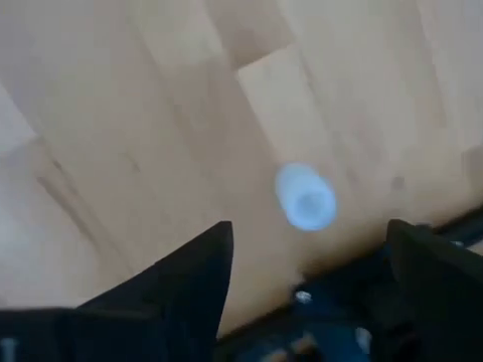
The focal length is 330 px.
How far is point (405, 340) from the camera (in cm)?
20.7
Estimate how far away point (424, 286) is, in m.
0.09
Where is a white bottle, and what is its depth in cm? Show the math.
Location: (305, 192)
Edges: (282, 207), (329, 184)
Size in the image = sqrt((329 - 282)^2 + (207 - 184)^2) = 52 px
Physical size ≈ 3.4 cm
Distance = focal length * physical size / size in the image = 330 * 3.4 / 52 = 21.6 cm
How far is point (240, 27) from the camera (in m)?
0.23
